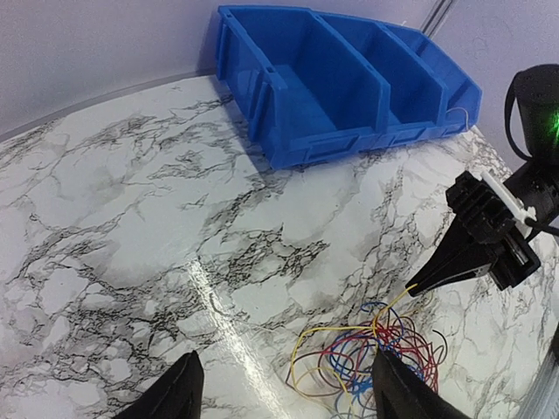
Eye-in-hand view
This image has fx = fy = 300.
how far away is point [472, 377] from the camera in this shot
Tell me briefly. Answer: The camera depth at point [472, 377] is 292 mm.
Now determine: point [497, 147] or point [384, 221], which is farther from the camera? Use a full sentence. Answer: Between point [497, 147] and point [384, 221], the one lying at greater depth is point [497, 147].
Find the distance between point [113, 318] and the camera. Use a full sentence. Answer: Seen from the camera, point [113, 318] lies at a depth of 233 mm.
